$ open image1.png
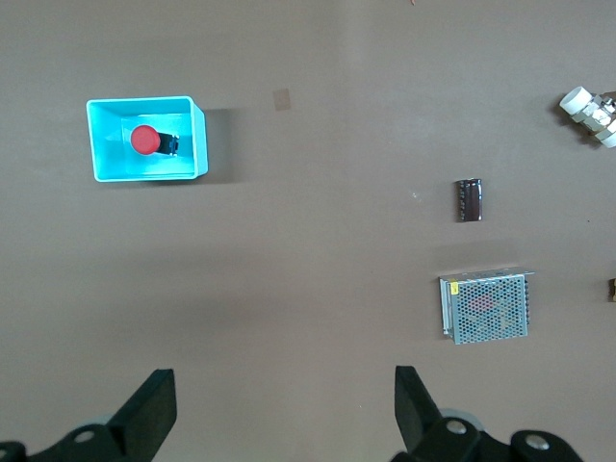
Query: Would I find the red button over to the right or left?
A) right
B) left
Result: B
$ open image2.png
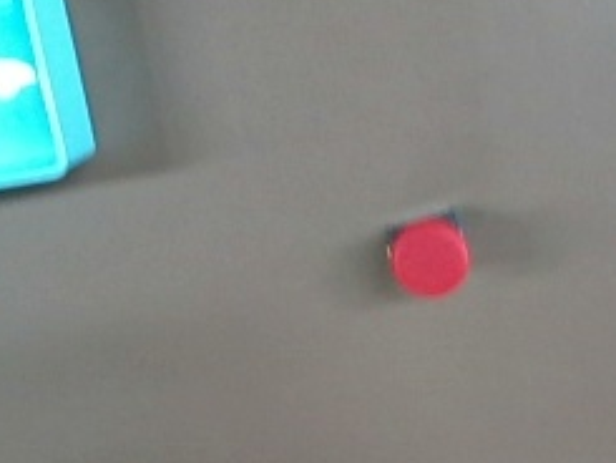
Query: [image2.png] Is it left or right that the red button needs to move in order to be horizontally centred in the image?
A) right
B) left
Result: B
